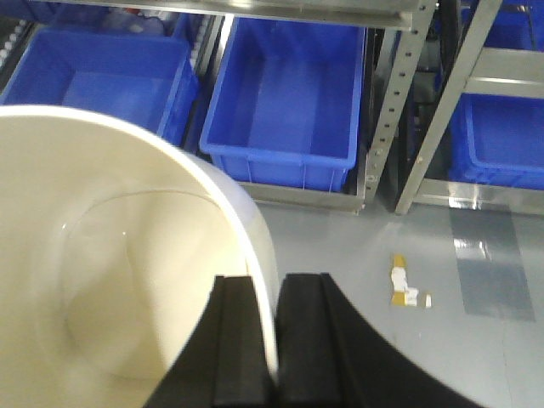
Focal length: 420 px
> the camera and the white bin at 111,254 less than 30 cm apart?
yes
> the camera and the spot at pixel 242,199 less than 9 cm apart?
no
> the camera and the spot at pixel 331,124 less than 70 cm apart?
no
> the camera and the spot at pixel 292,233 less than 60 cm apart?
no
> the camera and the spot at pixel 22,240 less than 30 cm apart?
yes
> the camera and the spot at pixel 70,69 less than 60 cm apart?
no
